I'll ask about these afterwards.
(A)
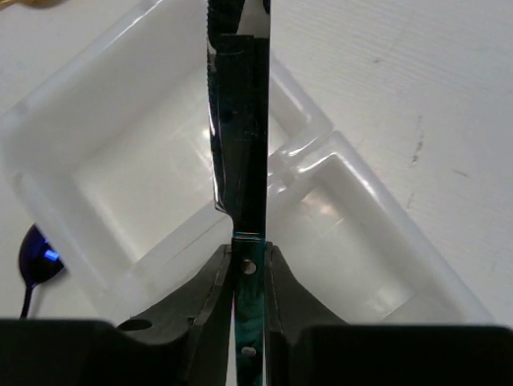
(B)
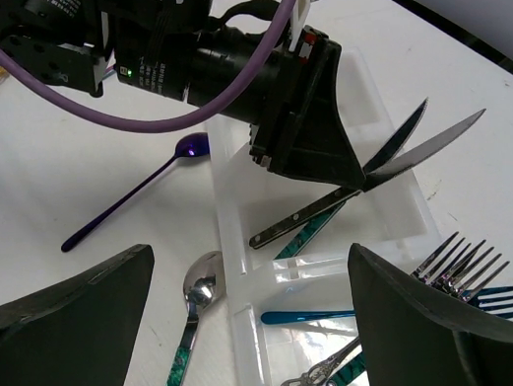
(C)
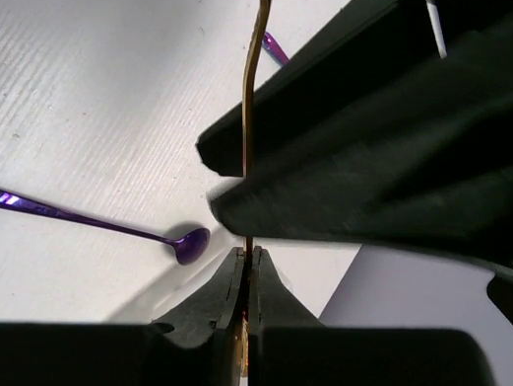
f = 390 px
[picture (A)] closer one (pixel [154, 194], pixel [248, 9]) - Pixel [248, 9]
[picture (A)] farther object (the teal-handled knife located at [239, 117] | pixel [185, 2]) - Pixel [185, 2]
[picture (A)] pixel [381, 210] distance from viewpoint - 18.7 cm
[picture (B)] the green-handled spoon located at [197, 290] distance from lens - 36.7 cm
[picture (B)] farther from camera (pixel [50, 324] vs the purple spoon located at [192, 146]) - The purple spoon located at [192, 146]
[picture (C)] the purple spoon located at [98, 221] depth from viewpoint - 28.6 cm
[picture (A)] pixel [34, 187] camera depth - 24.6 cm
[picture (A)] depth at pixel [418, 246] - 18.4 cm
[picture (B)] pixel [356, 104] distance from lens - 42.7 cm
